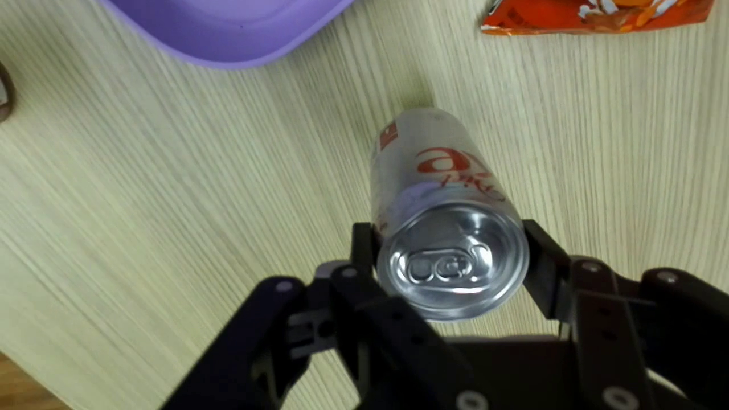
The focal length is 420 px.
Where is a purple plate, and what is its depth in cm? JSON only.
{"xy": [229, 35], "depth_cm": 23.2}
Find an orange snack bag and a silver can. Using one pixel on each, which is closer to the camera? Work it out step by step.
Orange snack bag: at (517, 17), depth ≈ 21.3 cm
Silver can: at (454, 251), depth ≈ 14.5 cm
Comparison: 14.5 < 21.3
Closer to the camera: silver can
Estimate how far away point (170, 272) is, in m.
0.332
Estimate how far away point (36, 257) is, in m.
0.323
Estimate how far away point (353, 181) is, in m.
0.289
